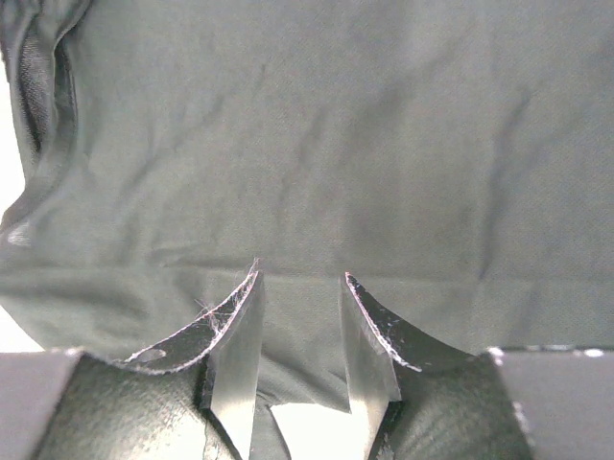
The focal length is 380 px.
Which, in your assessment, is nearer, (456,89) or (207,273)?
(456,89)

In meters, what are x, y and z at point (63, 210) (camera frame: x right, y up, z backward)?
(-0.168, 0.014, -0.258)

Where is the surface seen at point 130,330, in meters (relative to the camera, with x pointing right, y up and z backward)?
(-0.122, -0.070, -0.261)

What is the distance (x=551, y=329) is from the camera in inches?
7.91

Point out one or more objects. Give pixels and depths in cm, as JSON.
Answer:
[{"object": "black t-shirt", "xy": [336, 144], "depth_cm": 21.1}]

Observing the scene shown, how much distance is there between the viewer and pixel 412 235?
0.210 metres

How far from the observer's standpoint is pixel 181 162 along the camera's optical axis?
0.233 m

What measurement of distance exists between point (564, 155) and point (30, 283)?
13.94 inches

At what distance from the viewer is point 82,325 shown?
0.885 feet

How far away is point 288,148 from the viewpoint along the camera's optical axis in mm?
218

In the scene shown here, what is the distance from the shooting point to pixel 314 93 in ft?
0.688

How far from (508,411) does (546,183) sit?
0.195 m

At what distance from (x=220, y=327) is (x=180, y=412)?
40 mm

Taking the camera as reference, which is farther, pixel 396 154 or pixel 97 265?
pixel 97 265

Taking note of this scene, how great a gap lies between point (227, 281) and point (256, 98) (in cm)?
11.3

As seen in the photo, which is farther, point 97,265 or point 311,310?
point 97,265

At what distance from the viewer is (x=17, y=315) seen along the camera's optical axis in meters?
0.282

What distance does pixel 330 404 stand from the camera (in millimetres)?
236
